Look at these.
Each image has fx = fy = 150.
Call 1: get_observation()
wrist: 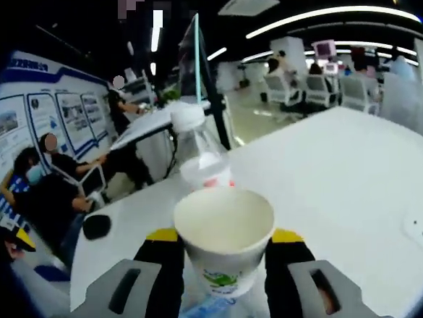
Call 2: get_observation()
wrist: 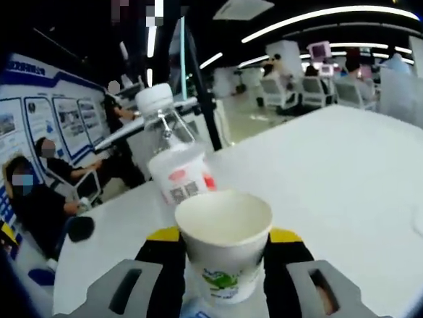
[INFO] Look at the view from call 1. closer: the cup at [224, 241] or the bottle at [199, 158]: The cup.
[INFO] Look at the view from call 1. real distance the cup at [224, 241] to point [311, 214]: 187 millimetres.
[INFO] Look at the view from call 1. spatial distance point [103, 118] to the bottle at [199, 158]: 4248 millimetres.
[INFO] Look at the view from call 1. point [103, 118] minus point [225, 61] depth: -1303 millimetres.
